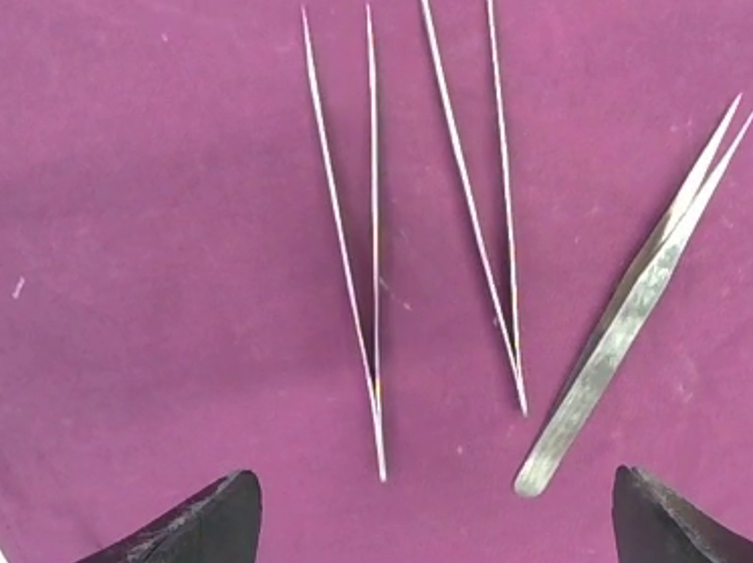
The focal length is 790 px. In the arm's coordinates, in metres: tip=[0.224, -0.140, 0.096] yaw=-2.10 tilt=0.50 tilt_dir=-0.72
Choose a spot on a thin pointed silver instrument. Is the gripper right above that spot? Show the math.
Thin pointed silver instrument: at (372, 362)
Where the gripper would land: (419, 332)
Error right in the image ≈ -0.013 m
Error up in the image ≈ -0.009 m
Image right, in the arm's axes = (cos(yaw), sin(yaw)) = (cos(-2.10), sin(-2.10)) = (-0.505, -0.863)
Image up, in the arm's axes = (-sin(yaw), cos(yaw)) = (0.863, -0.505)
Move = error right × image right + error up × image up = -0.013 × (-0.505, -0.863) + (-0.009) × (0.863, -0.505) = (-0.001, 0.016) m
Target = tip + move = (0.224, -0.140) + (-0.001, 0.016) = (0.223, -0.124) m
Distance to move = √((-0.001)² + 0.016²) = 0.016 m
Lined up (within 0.02 m)? 0.016 < 0.02, so yes
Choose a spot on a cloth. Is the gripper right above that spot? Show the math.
Cloth: at (75, 180)
Where the gripper would land: (419, 332)
Error right in the image ≈ -0.087 m
Error up in the image ≈ 0.044 m
Image right, in the arm's axes = (cos(yaw), sin(yaw)) = (cos(-2.10), sin(-2.10)) = (-0.505, -0.863)
Image up, in the arm's axes = (-sin(yaw), cos(yaw)) = (0.863, -0.505)
Move = error right × image right + error up × image up = -0.087 × (-0.505, -0.863) + 0.044 × (0.863, -0.505) = (0.082, 0.053) m
Target = tip + move = (0.224, -0.140) + (0.082, 0.053) = (0.306, -0.087) m
Distance to move = √(0.082² + 0.053²) = 0.098 m
Lined up (within 0.02 m)? 0.098 ≥ 0.02, so no
